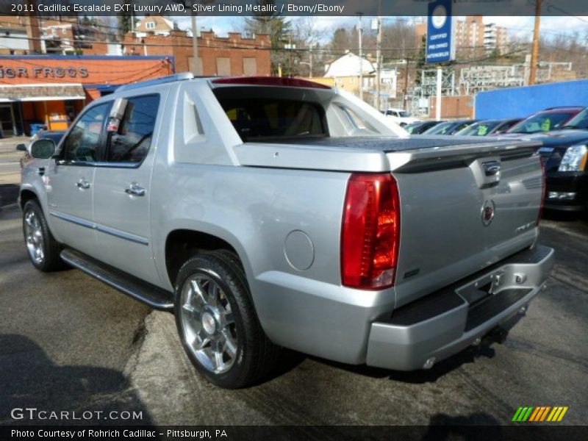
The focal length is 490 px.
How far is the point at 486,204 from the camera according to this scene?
2.72 meters

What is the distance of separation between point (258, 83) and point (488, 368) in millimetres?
2581

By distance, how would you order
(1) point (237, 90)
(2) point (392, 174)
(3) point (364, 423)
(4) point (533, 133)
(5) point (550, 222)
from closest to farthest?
(2) point (392, 174)
(3) point (364, 423)
(1) point (237, 90)
(5) point (550, 222)
(4) point (533, 133)

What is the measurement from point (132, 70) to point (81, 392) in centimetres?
4212

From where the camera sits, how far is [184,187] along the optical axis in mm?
3043

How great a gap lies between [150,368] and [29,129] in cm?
4075

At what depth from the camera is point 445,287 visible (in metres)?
2.60

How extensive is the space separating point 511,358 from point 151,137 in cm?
293

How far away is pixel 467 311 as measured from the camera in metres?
2.46

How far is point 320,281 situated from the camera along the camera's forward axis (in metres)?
2.33

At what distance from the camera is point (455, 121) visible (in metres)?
21.3

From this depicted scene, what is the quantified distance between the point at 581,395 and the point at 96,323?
3.54 metres

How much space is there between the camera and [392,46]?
2126 inches

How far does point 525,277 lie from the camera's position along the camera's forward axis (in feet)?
9.87

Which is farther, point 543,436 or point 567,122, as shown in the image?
point 567,122

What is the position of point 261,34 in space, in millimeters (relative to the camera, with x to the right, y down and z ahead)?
(-3611, -20570, 54188)

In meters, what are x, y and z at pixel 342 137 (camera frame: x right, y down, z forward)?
(0.41, -0.69, 4.11)

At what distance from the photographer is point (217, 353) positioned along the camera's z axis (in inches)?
120

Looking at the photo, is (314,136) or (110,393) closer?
(110,393)

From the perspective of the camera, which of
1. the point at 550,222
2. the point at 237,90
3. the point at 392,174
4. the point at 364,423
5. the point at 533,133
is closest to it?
the point at 392,174

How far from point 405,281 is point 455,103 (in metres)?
62.7

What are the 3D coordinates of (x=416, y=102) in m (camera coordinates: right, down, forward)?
(15.89, -15.31, 63.72)

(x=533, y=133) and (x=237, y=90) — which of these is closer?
(x=237, y=90)
